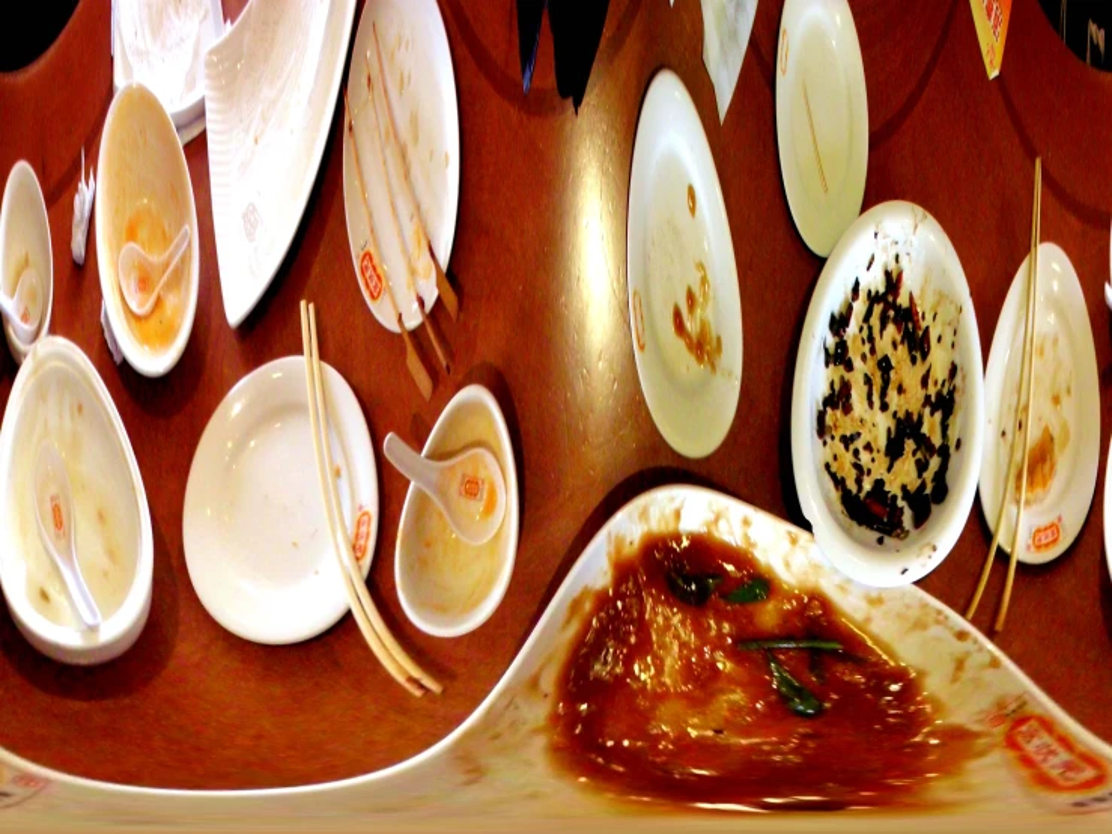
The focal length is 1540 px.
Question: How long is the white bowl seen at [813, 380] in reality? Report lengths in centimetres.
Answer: 17.1 centimetres

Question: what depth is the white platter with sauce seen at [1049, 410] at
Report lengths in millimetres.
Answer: 687 millimetres

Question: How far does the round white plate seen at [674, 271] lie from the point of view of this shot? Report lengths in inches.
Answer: 28.2 inches

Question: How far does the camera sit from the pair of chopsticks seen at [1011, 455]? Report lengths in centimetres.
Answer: 67.9 centimetres

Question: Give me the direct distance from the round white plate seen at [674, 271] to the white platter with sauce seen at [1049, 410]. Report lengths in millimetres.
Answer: 180 millimetres

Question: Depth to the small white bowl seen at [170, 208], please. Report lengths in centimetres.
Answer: 65.6 centimetres

